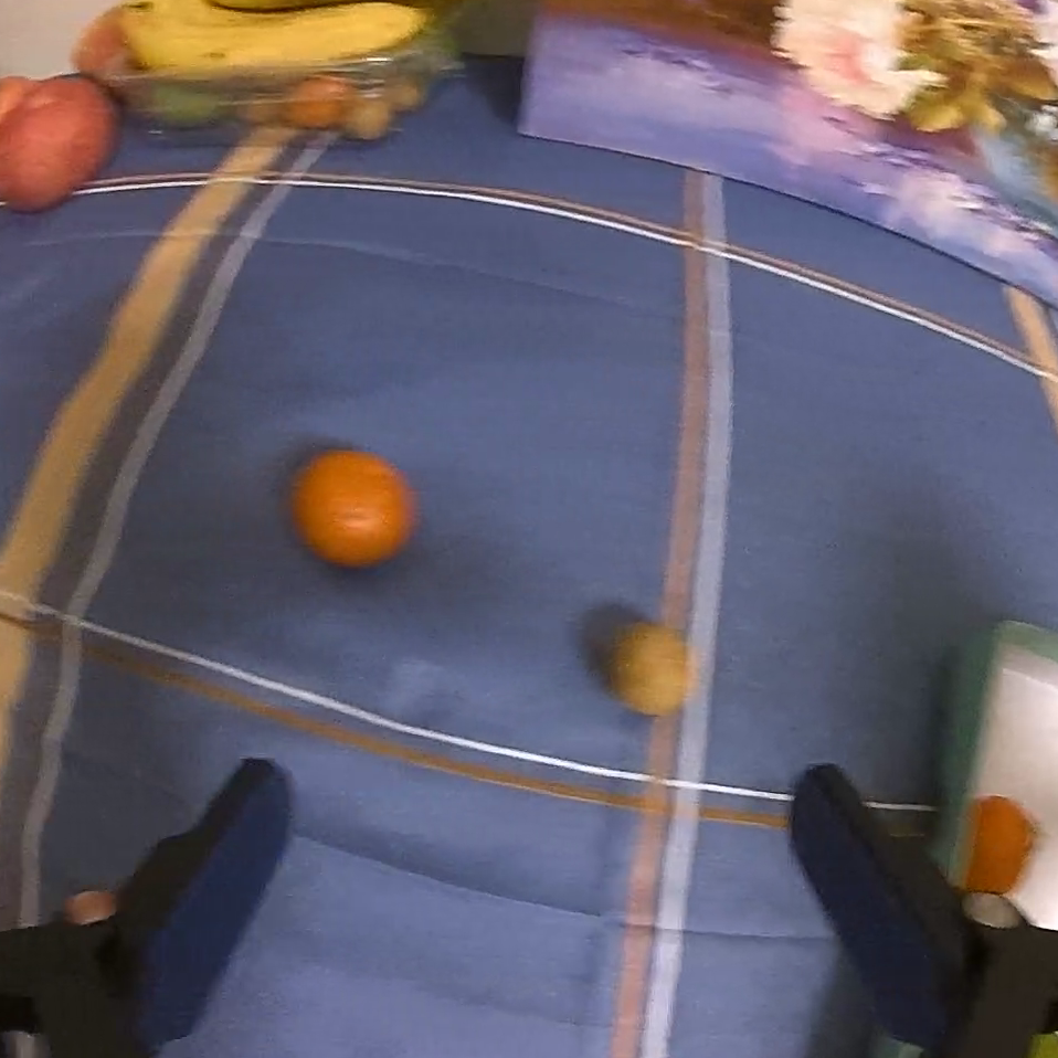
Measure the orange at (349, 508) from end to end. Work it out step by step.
Real size ≈ 3.8 cm
Endpoints: (290, 499), (416, 520)
Apparent size = sqrt((416 - 290)^2 + (520 - 499)^2) = 128 px
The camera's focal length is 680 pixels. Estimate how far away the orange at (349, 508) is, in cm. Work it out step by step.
Distance from the camera = focal length * real size / apparent size = 680 * 3.8 / 128 = 20.2 cm
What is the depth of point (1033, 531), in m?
0.234
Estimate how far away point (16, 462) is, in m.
0.204
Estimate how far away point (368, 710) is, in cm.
19.0
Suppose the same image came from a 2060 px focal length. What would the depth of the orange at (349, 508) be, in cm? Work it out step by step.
Distance from the camera = focal length * real size / apparent size = 2060 * 3.8 / 128 = 61.2 cm
